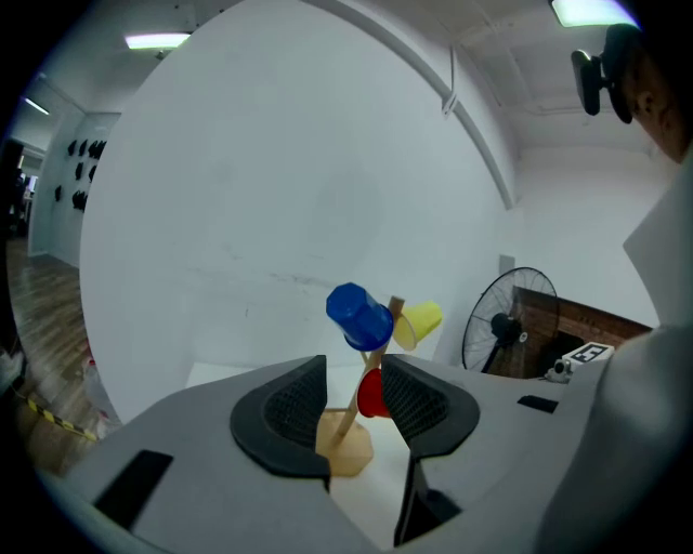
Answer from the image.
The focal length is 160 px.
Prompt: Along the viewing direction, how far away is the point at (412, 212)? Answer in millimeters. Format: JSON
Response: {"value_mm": 568}

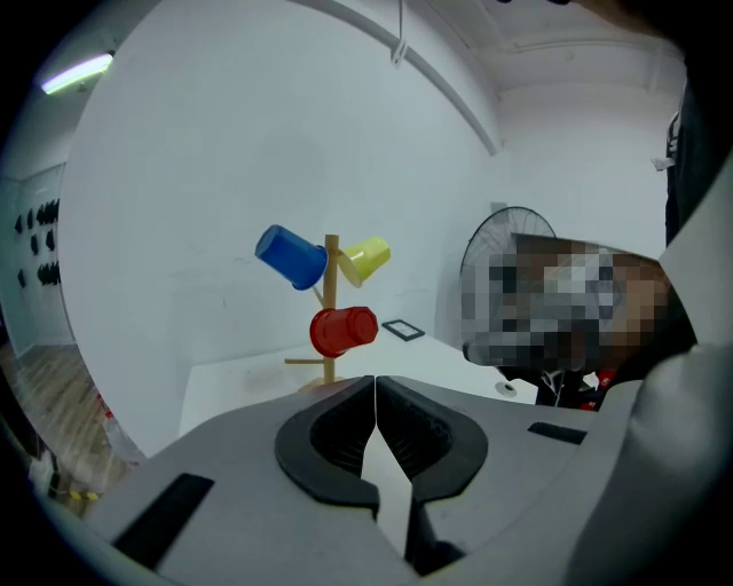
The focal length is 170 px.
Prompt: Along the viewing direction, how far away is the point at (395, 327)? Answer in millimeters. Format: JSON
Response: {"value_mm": 730}

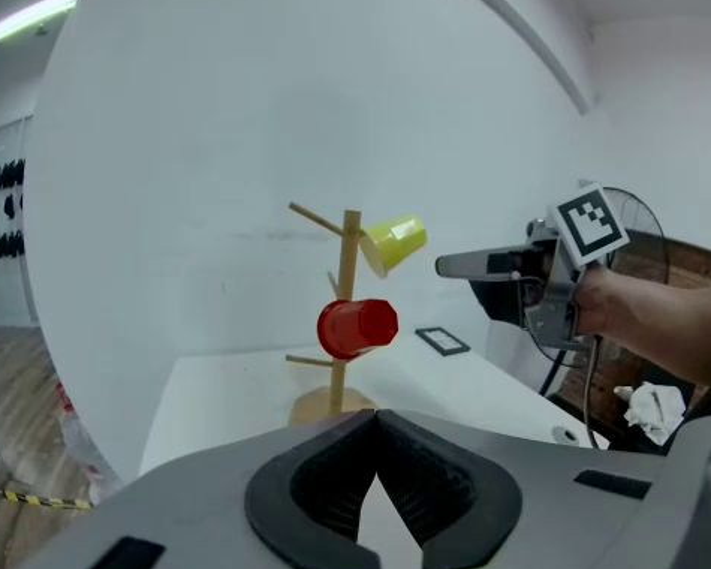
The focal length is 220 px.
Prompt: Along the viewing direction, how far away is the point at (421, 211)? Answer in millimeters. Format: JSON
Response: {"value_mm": 627}

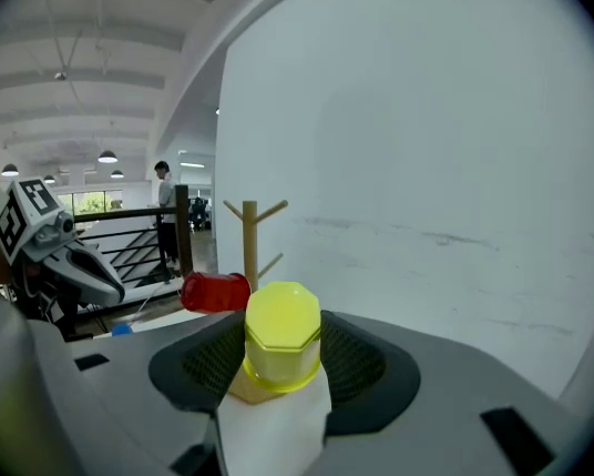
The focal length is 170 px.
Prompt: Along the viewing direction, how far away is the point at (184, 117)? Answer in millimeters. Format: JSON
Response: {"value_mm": 1539}

